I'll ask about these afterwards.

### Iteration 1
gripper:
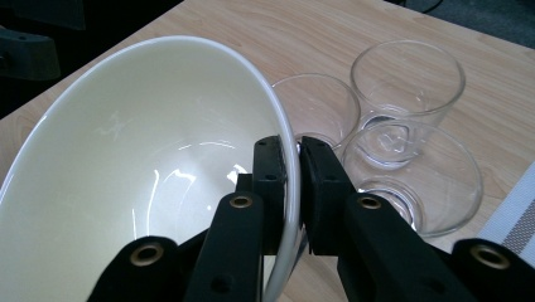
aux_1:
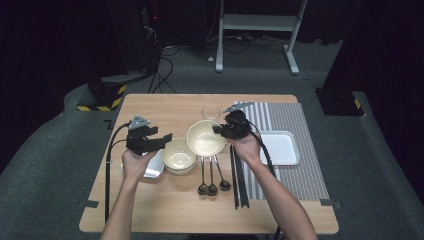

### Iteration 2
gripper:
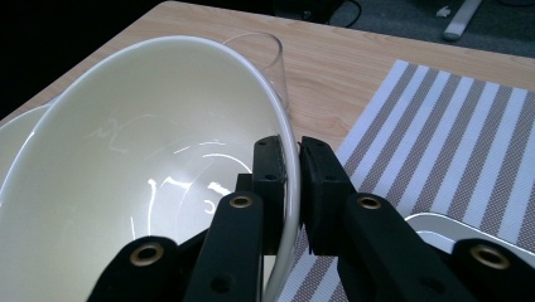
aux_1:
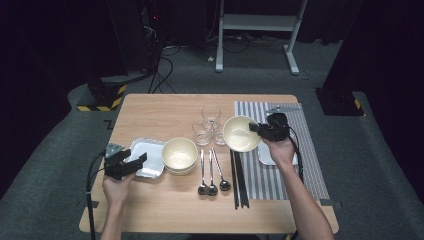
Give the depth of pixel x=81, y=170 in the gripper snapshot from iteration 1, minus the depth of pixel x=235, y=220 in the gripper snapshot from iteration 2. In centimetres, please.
8 centimetres
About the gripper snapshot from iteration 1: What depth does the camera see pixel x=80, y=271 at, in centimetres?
about 13 centimetres
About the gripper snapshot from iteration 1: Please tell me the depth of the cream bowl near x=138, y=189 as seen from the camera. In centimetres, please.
about 16 centimetres
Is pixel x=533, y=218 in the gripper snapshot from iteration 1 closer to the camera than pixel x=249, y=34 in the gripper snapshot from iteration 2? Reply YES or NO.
YES
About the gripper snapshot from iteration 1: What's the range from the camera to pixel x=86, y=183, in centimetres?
about 14 centimetres
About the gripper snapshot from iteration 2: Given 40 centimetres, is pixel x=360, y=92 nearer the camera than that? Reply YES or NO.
YES
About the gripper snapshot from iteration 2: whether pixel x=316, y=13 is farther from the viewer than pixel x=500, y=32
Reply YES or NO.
YES
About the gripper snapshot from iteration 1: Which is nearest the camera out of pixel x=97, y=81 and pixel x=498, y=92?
pixel x=97, y=81
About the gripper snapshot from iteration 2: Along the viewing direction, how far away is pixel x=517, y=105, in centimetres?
about 26 centimetres
